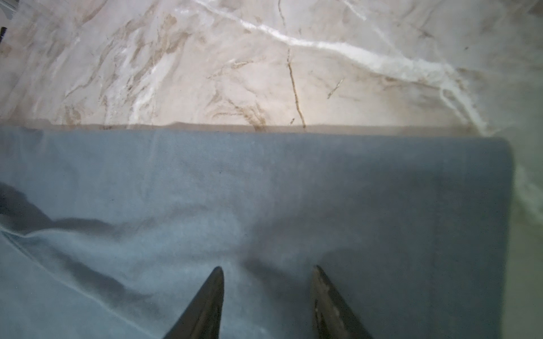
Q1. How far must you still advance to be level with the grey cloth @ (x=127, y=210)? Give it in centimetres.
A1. About 6.3 cm.

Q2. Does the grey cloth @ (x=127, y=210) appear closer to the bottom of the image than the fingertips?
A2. No.

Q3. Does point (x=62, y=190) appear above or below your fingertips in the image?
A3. Above.

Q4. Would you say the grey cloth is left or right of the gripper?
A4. Left.

